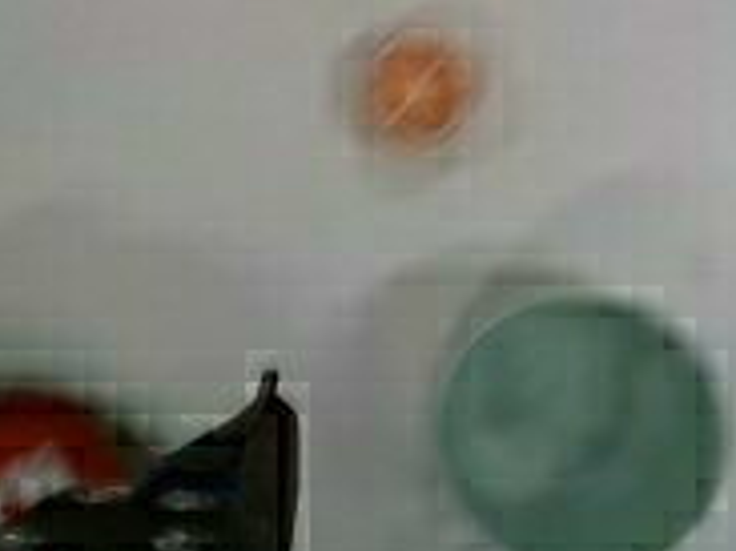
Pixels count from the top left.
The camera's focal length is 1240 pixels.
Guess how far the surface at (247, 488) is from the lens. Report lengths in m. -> 0.127 metres
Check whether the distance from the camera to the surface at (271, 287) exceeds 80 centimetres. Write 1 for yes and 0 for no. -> 0
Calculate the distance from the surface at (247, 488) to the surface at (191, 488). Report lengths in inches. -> 0.2 inches
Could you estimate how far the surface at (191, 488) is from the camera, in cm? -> 12.7 centimetres
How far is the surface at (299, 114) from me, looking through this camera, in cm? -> 54.6 centimetres
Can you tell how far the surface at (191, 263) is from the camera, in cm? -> 54.8 centimetres
